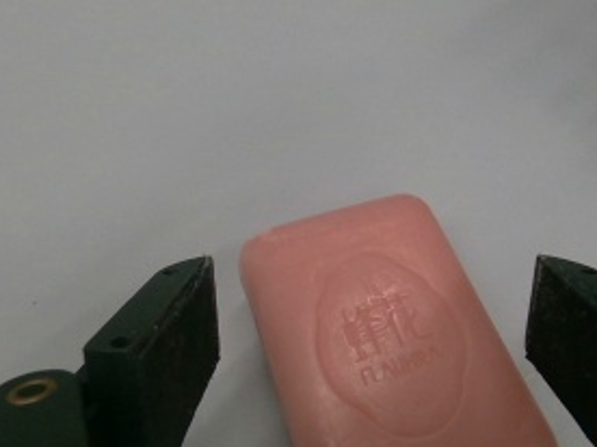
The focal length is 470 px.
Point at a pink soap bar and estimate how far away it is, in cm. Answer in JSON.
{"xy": [420, 437], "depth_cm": 9.5}
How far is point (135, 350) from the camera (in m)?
0.067
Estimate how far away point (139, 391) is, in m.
0.067
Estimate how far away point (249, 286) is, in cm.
11.5
